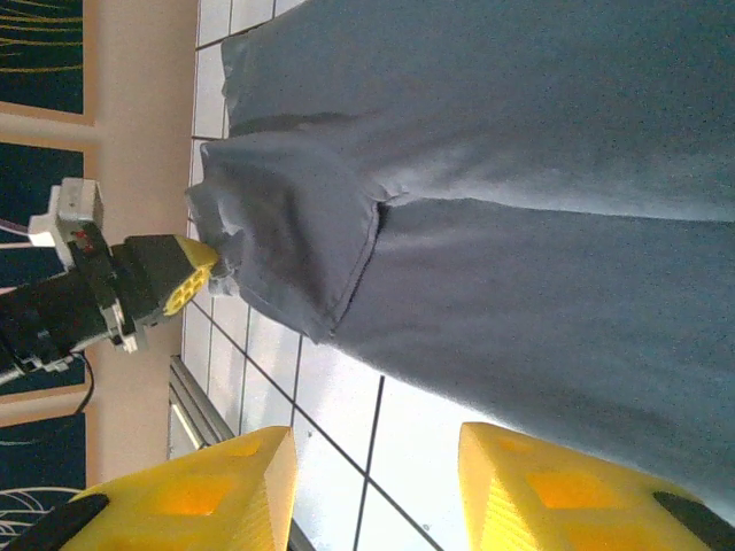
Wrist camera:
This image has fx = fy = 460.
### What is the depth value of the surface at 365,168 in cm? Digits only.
27.8

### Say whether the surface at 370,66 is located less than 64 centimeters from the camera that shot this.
yes

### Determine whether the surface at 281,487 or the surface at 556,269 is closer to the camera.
surface at 281,487

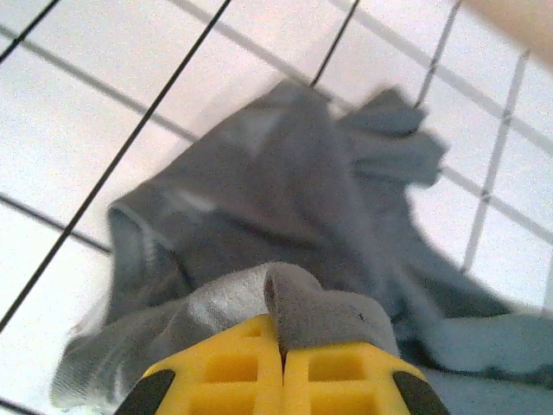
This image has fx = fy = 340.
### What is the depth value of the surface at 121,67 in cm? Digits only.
25.4

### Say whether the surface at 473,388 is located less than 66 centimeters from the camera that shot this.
yes

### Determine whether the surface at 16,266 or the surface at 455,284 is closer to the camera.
surface at 16,266

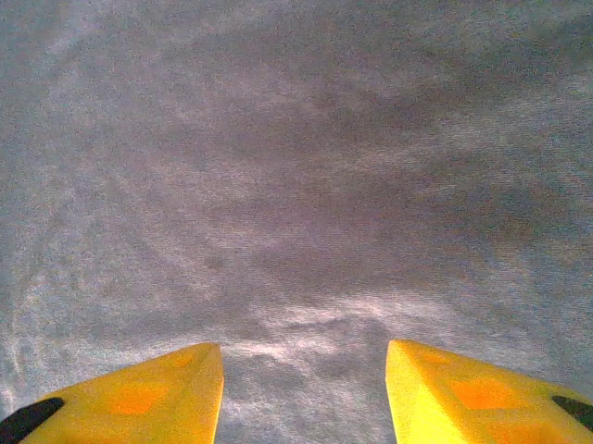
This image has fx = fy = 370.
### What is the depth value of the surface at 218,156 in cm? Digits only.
16.5

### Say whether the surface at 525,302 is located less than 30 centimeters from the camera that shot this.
yes

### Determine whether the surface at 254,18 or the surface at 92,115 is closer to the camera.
surface at 254,18

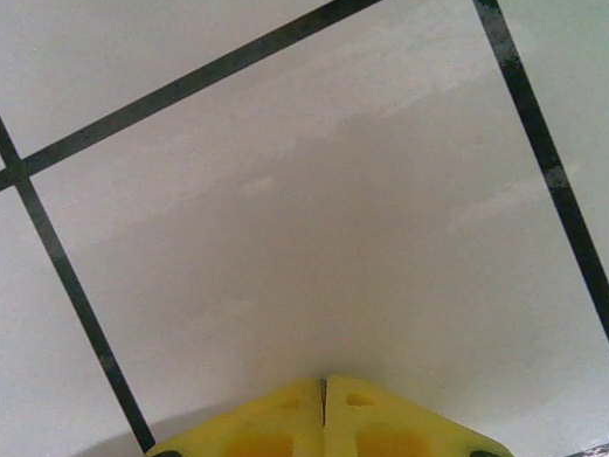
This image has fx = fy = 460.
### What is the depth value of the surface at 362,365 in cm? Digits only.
9.4

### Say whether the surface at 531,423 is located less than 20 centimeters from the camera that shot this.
yes

